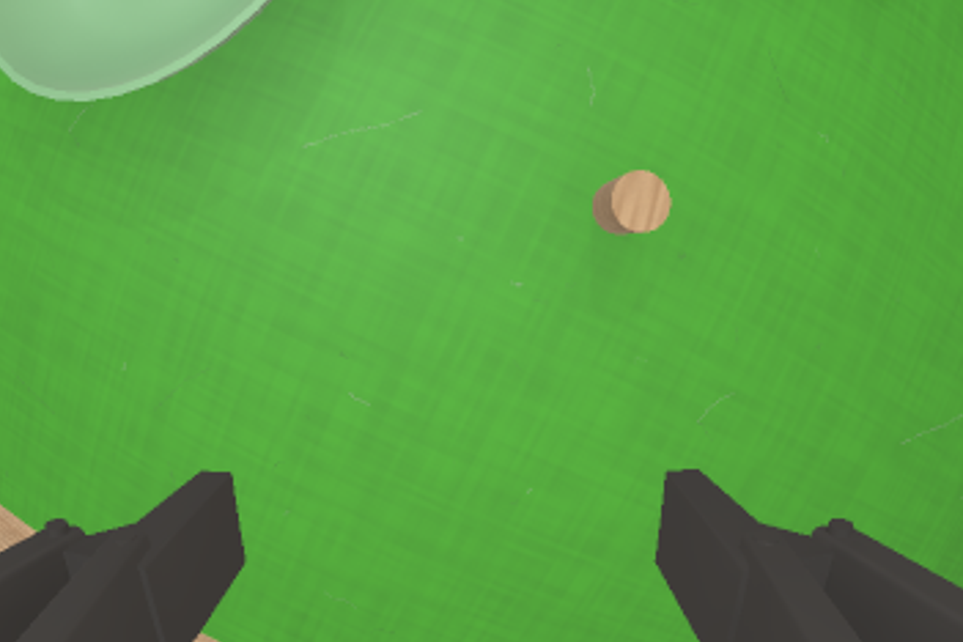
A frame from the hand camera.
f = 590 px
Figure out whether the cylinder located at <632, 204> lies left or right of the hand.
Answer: For the cylinder located at <632, 204>, it's right.
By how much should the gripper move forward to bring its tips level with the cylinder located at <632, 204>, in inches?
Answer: Still 1.9 inches.
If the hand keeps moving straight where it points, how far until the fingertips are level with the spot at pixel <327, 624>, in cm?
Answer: That'd be 7.3 centimetres.
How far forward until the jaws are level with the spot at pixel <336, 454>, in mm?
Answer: Around 75 millimetres forward.
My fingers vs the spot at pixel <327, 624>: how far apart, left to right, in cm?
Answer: 4.9 centimetres to the left, roughly.
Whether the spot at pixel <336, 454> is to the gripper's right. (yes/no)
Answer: No.
